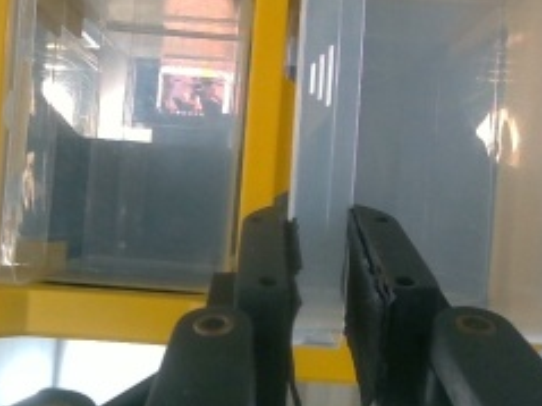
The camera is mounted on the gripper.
* **nearer of the drawer at pixel column 454, row 150 and the spot at column 98, row 7:** drawer at pixel column 454, row 150
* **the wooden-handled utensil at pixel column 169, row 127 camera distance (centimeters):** Wooden-handled utensil not visible
